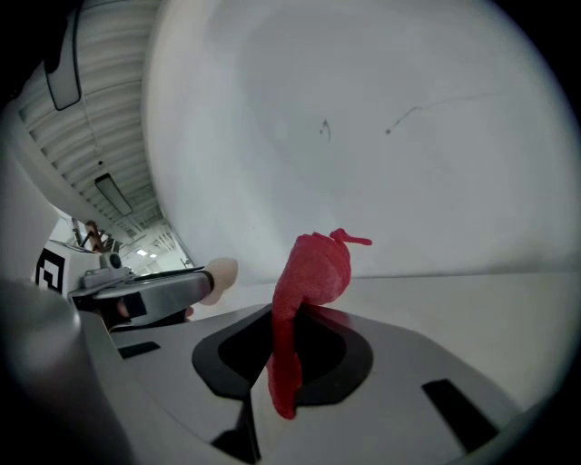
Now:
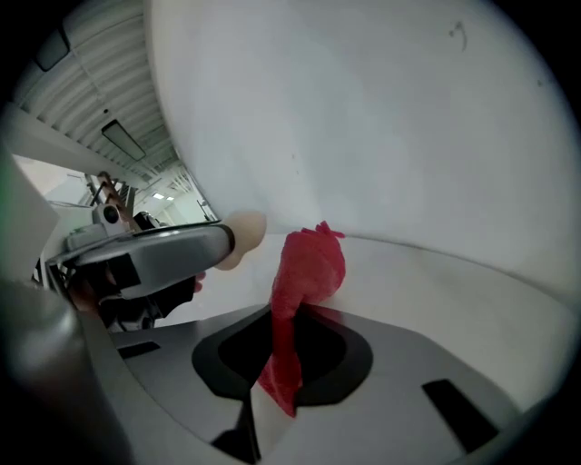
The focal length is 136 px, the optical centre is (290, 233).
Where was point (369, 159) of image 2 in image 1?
[301, 224]
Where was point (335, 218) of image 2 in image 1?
hidden
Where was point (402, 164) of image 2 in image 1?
[320, 224]
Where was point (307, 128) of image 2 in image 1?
[262, 208]
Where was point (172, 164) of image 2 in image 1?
[157, 222]
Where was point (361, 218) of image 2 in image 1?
hidden
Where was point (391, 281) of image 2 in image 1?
[335, 305]
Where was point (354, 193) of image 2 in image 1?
hidden
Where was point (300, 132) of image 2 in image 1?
[258, 210]
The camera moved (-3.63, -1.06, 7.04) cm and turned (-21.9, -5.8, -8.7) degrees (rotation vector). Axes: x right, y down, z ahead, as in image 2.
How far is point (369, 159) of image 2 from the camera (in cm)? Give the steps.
In image 1: (301, 224)
Lens distortion: too large to triangulate
Depth by eye: about 12.3 cm
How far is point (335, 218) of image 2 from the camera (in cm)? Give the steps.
In image 1: hidden, so can't triangulate
Depth by eye: about 21.8 cm
